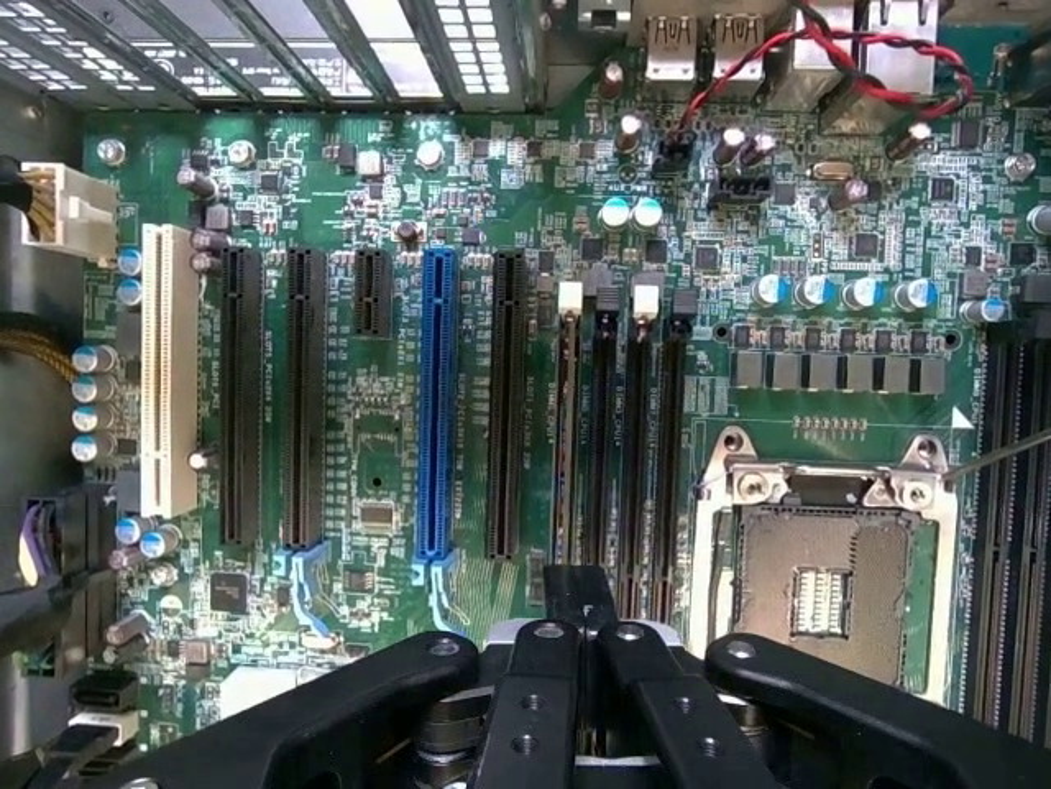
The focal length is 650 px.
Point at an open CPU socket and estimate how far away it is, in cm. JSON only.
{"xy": [821, 577], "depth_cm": 19.1}
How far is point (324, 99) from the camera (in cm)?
19.0
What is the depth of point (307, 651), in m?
0.20
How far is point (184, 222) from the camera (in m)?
0.20
